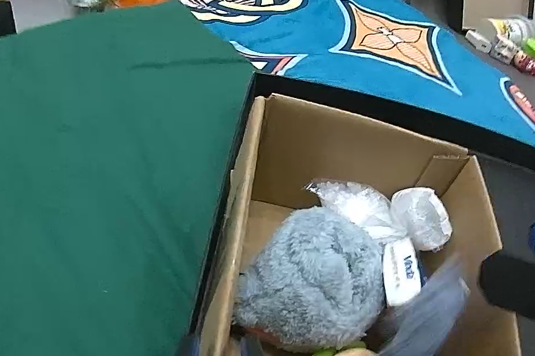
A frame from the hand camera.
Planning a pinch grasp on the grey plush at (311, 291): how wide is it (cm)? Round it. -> I'd say 8 cm.
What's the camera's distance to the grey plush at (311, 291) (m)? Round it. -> Approximately 0.22 m.
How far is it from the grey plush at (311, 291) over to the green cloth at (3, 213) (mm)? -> Roughly 261 mm in a straight line.
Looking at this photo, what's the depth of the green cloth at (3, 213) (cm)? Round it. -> About 33 cm.
